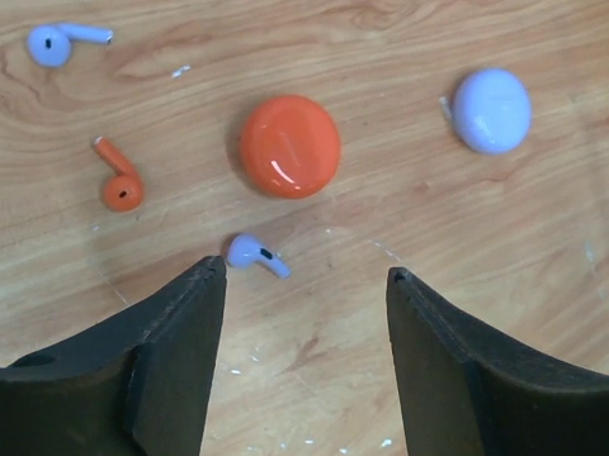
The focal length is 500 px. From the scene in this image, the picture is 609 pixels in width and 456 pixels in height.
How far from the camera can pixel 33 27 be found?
0.201 metres

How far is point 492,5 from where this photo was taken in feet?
0.996

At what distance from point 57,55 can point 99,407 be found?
180mm

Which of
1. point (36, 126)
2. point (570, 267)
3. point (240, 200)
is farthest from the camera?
point (570, 267)

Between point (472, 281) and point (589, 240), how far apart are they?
0.350 ft

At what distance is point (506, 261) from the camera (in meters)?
0.306

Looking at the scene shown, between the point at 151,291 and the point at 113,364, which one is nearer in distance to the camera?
the point at 113,364

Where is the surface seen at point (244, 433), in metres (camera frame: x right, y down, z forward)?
(-0.029, 0.098, 0.237)

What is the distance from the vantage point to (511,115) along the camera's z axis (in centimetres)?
28.2

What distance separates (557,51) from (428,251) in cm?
17.2

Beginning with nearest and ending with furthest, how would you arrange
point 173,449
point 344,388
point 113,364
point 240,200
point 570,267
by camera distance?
point 113,364
point 173,449
point 240,200
point 344,388
point 570,267

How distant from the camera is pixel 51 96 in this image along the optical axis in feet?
0.670

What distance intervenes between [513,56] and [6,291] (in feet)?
1.009

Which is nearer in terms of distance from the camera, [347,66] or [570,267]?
[347,66]

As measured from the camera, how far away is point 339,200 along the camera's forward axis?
0.259m

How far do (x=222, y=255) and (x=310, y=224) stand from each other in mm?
47

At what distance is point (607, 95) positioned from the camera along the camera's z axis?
1.138ft

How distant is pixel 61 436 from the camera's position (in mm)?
55

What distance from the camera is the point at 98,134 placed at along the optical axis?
21.2 centimetres

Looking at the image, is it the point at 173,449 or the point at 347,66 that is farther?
the point at 347,66

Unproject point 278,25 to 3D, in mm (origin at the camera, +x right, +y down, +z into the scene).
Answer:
(-13, -102, 246)

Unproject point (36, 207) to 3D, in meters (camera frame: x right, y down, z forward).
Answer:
(-0.110, -0.009, 0.202)

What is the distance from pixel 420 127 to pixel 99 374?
0.246 meters
